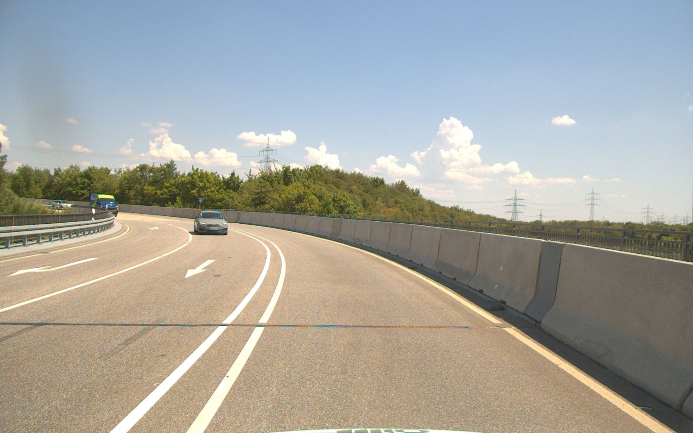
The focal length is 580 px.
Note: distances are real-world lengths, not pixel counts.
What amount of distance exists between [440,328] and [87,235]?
80.7ft

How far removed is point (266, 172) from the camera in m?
73.9

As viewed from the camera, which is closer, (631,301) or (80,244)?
(631,301)

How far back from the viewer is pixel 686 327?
5.23 m

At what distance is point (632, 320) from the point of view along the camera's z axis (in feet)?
20.3

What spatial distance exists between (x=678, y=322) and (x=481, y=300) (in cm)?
568

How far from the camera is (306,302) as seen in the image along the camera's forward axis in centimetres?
1047

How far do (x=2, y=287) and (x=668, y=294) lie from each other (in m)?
11.8

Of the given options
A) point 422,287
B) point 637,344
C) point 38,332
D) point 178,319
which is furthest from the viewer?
point 422,287

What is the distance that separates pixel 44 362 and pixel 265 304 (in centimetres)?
431

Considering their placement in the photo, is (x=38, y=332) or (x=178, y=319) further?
(x=178, y=319)

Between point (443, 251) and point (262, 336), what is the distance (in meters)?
9.06

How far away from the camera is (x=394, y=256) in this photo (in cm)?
2131

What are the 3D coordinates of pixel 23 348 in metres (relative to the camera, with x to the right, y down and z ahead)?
(-3.70, 1.46, 6.56)

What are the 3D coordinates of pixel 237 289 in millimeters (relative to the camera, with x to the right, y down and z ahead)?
(-2335, 1479, 11867)

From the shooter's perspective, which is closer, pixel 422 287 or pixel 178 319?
pixel 178 319

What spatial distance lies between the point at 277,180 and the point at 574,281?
67.9 m

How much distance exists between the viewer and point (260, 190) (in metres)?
71.9

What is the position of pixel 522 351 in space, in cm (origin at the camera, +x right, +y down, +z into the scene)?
(200, 155, 683)

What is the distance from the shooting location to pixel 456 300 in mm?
11010

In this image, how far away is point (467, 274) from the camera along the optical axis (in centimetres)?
1312

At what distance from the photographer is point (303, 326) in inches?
323

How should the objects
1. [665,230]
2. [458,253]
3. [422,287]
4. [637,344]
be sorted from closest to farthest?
[637,344] < [665,230] < [422,287] < [458,253]
